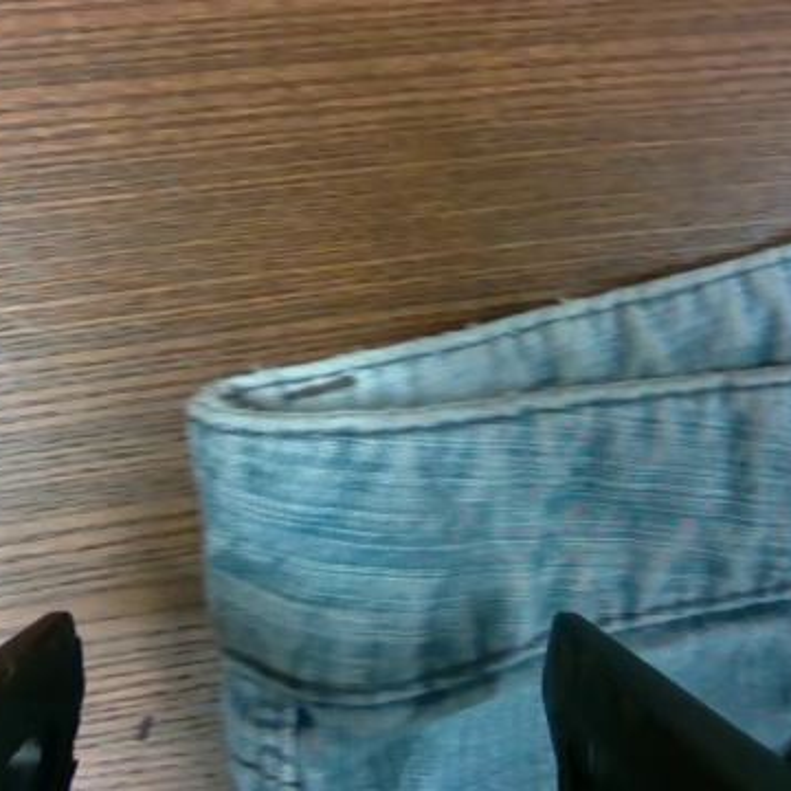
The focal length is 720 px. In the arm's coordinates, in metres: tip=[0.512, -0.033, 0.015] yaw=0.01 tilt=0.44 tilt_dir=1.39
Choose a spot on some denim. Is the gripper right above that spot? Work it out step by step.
Denim: at (697, 458)
Where the gripper would land: (303, 605)
Gap right in the image ≈ 0.066 m
Gap up in the image ≈ 0.023 m
Image right, in the arm's axes = (cos(yaw), sin(yaw)) = (cos(0.01), sin(0.01)) = (1.000, 0.010)
Image up, in the arm's axes = (-sin(yaw), cos(yaw)) = (-0.010, 1.000)
Move = gap right · image right + gap up · image up = 0.066 · (1.000, 0.010) + 0.023 · (-0.010, 1.000) = (0.066, 0.024) m
Target = tip + move = (0.512, -0.033) + (0.066, 0.024) = (0.578, -0.009) m
Length of the move = √(0.066² + 0.024²) = 0.070 m
Lined up (within 0.02 m)? 0.070 ≥ 0.02, so no
